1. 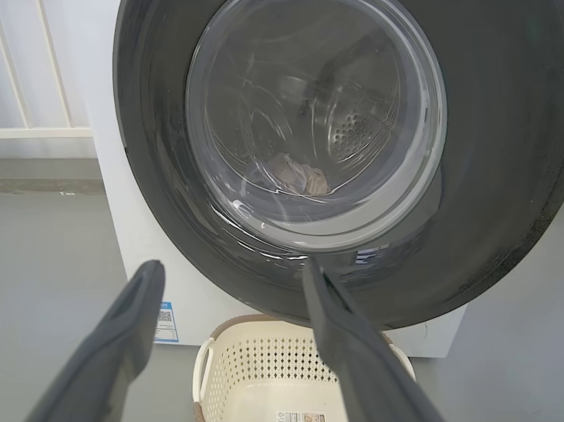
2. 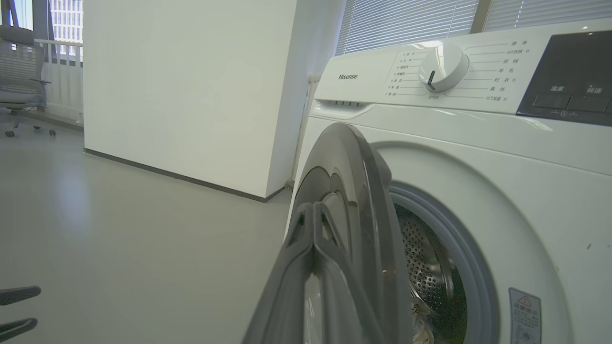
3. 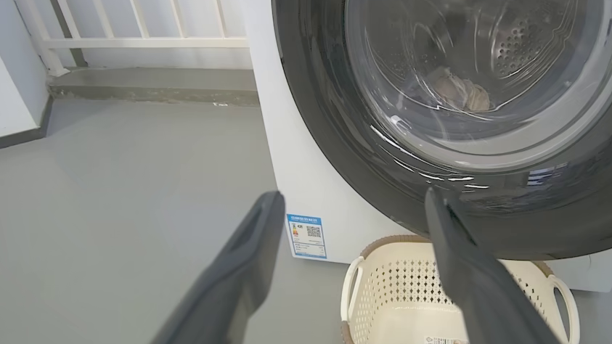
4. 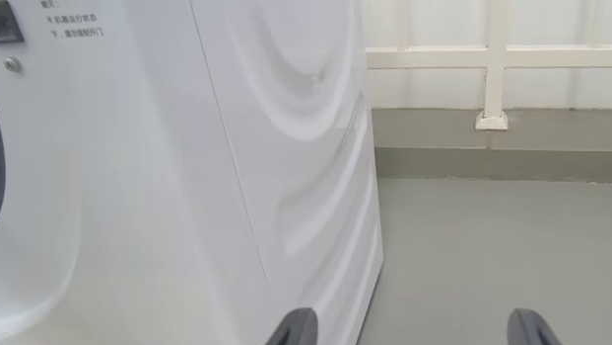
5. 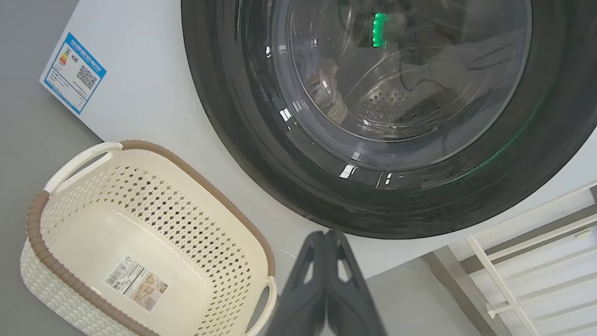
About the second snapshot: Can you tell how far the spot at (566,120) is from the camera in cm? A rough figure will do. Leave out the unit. 19
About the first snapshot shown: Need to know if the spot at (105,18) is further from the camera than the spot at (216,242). no
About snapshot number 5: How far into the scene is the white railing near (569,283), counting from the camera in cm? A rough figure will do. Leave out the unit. 134
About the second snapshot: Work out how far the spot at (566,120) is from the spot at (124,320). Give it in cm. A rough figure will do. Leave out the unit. 104
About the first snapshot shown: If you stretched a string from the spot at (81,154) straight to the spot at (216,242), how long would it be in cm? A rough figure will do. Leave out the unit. 106
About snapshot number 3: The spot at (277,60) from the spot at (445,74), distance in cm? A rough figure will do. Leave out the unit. 22
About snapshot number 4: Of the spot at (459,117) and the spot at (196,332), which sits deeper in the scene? spot at (459,117)
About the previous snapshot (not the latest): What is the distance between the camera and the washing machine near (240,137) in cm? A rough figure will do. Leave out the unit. 32
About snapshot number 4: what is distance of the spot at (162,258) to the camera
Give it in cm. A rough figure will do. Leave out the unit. 31
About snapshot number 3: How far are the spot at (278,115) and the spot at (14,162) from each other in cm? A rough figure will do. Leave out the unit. 113
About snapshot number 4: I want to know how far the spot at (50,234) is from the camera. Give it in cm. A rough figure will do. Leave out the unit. 36
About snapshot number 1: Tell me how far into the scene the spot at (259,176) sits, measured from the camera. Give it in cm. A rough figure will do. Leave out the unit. 50
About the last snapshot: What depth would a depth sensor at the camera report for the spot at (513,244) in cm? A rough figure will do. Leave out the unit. 136
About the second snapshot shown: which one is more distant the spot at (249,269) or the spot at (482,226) spot at (249,269)
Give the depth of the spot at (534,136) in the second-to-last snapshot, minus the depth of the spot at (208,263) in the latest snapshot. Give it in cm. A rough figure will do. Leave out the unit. 42
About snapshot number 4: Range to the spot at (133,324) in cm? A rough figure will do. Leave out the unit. 35
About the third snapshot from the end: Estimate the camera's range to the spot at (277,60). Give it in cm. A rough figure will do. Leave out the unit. 47
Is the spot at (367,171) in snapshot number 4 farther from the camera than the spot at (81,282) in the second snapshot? no
